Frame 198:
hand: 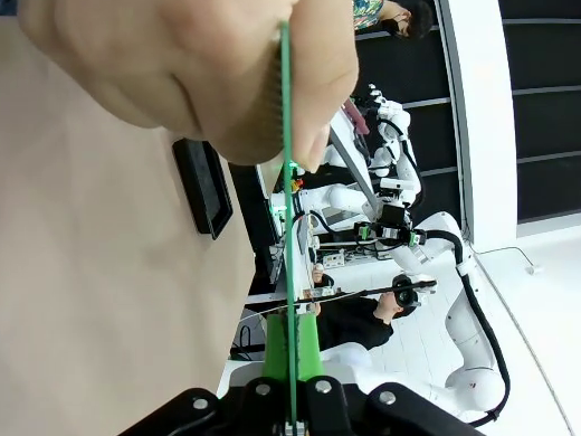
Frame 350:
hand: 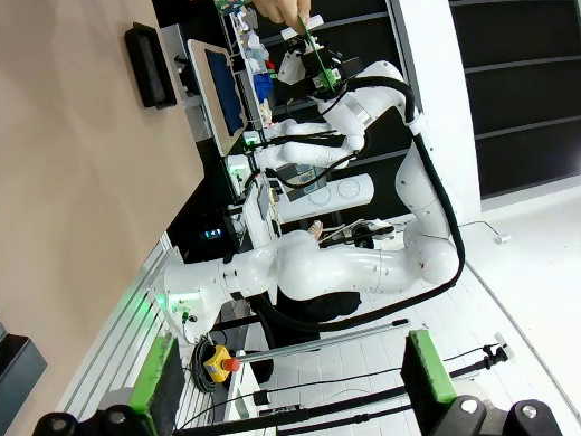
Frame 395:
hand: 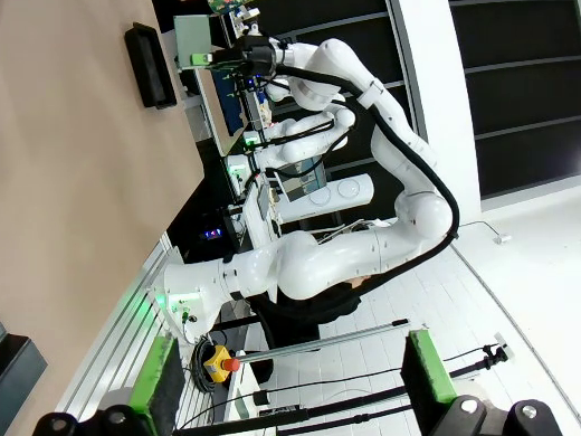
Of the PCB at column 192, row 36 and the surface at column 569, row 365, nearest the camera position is the PCB at column 192, row 36.
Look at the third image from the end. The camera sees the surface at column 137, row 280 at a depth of 0.46m.
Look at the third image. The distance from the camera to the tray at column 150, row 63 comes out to 0.79m.
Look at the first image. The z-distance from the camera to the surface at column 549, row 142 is 4.34m.
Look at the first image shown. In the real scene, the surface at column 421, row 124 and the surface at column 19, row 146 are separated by 4.71m, point to point.
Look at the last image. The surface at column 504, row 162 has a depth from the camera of 4.88m.
